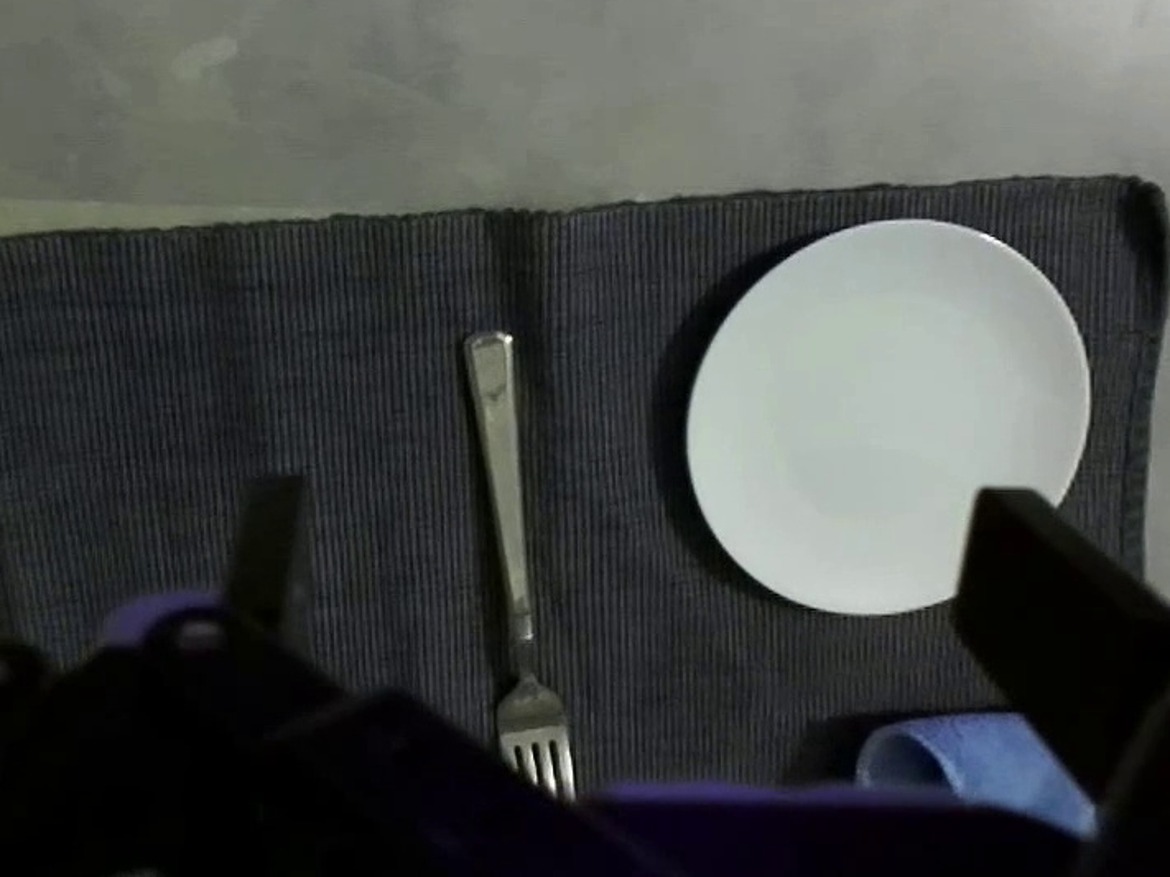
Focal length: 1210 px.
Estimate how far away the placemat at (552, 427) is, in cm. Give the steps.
Physical size ≈ 17.8 cm
Opposite edges: (540, 213), (568, 706)
Apparent size = sqrt((568 - 540)^2 + (706 - 213)^2) = 494 px
Distance = focal length * physical size / apparent size = 1210 * 17.8 / 494 = 43.6 cm
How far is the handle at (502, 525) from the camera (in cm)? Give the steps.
Physical size ≈ 12.1 cm
Opposite edges: (488, 332), (513, 665)
Apparent size = sqrt((513 - 488)^2 + (665 - 332)^2) = 334 px
Distance = focal length * physical size / apparent size = 1210 * 12.1 / 334 = 43.8 cm
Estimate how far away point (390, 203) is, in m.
0.402
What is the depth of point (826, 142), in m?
0.406
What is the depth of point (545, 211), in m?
0.397
